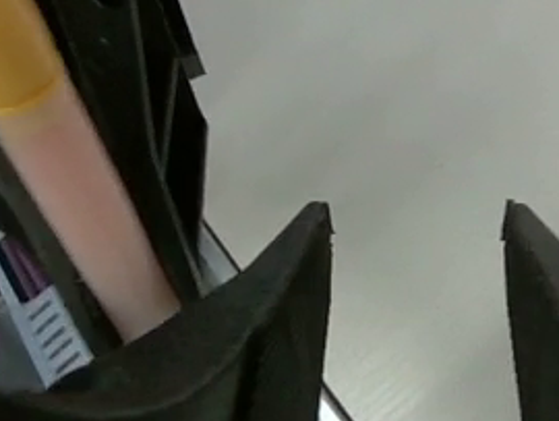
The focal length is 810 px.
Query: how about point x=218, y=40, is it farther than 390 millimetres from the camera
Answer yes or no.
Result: yes
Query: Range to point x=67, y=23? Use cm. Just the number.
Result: 17.8
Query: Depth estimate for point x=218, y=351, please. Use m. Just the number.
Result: 0.088
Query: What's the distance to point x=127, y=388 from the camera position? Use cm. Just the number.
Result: 7.6
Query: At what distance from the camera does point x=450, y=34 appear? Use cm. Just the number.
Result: 49.9
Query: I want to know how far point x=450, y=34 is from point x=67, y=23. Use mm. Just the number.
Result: 363
